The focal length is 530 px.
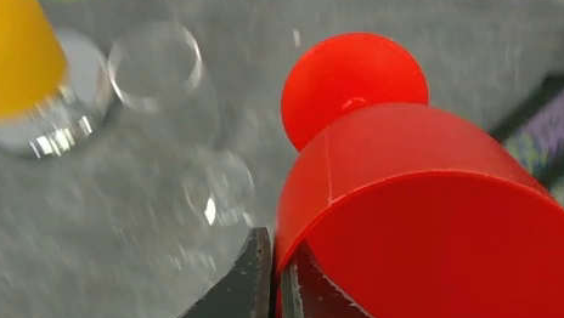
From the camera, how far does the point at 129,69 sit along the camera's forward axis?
313mm

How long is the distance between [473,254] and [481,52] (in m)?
0.447

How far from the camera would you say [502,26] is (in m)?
0.549

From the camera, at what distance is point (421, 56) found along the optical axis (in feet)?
1.775

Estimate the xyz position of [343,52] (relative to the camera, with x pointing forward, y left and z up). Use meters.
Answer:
(0.254, -0.029, 0.051)

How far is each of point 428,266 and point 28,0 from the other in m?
0.275

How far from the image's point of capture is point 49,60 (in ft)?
1.076

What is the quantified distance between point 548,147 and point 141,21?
0.427 metres

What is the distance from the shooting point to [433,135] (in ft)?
0.407

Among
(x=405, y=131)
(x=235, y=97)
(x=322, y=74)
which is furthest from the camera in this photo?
(x=235, y=97)

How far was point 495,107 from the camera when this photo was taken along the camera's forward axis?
51.2 centimetres

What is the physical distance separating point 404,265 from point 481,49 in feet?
1.480

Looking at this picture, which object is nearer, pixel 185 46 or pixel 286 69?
pixel 185 46

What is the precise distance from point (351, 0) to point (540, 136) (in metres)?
0.252

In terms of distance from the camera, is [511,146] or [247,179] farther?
[247,179]

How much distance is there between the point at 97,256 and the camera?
477mm

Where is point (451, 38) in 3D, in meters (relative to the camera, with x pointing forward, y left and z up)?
(0.547, -0.175, 0.125)

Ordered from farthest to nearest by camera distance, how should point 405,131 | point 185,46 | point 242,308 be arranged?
1. point 185,46
2. point 405,131
3. point 242,308

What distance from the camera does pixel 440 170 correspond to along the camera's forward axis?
0.343 ft

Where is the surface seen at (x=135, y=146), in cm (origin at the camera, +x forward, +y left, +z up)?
(52.0, 14.5, 1.2)

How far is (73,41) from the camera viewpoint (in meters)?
0.548

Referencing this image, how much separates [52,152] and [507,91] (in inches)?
17.62
